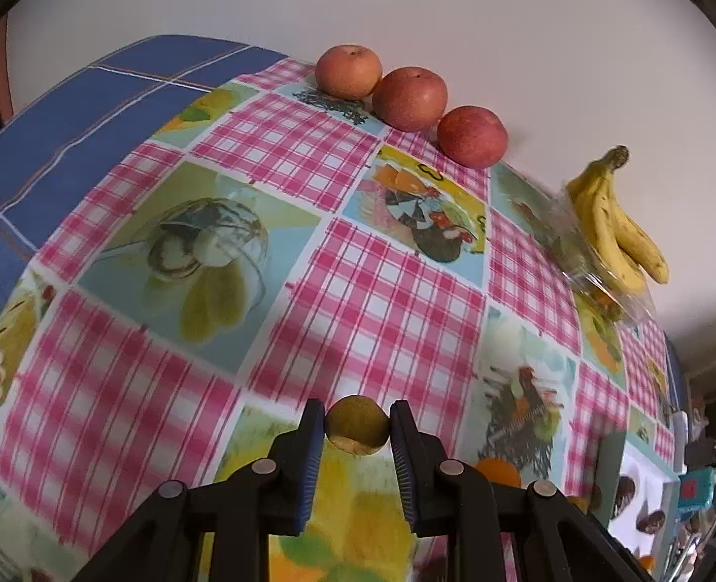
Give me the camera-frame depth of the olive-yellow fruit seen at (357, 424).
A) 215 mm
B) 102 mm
B)

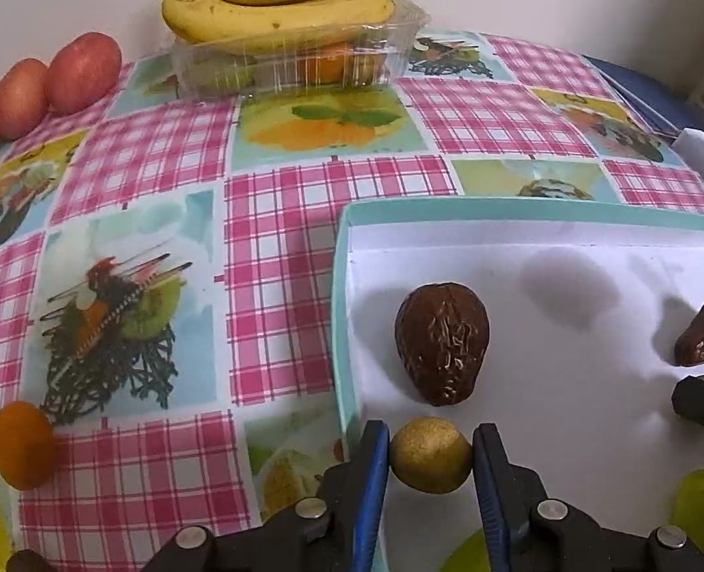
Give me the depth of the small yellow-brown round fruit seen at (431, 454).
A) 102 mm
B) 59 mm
A)

